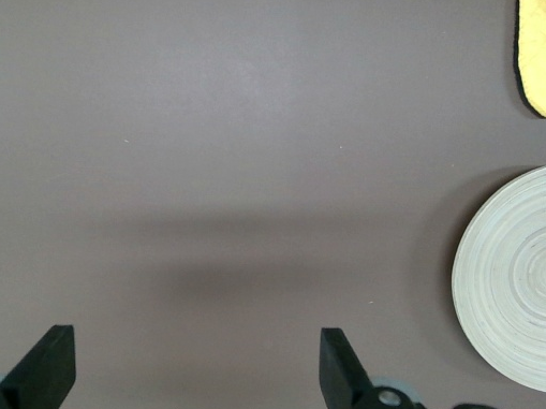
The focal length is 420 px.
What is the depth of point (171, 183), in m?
0.549
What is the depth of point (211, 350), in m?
0.571
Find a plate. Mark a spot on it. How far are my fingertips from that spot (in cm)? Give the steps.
Where the fingertips would meet: at (199, 335), depth ~ 16.4 cm
Plate: at (508, 265), depth ~ 52.6 cm
Forward = object depth - fingertip depth = 52.6 - 16.4 = 36.2 cm
Right of the fingertips ~ 37.2 cm
Down from the fingertips ~ 4.9 cm
Straight-line distance = sqrt(forward**2 + right**2 + down**2) = sqrt(36.2**2 + 37.2**2 + 4.9**2) = 52.1 cm
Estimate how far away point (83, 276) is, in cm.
56.8
